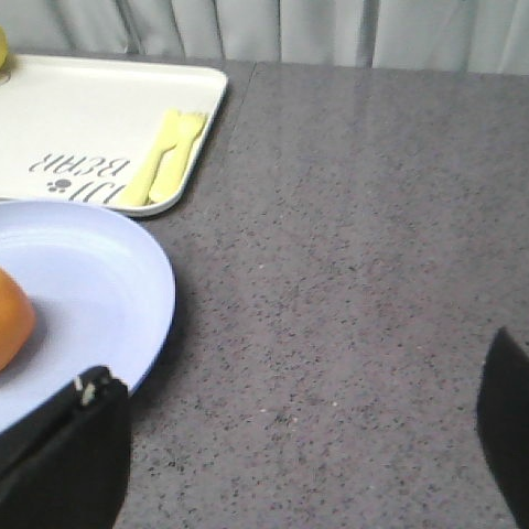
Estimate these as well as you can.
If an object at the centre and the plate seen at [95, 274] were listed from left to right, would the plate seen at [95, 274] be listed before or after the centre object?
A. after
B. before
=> B
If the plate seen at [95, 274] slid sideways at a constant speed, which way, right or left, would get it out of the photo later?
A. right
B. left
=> A
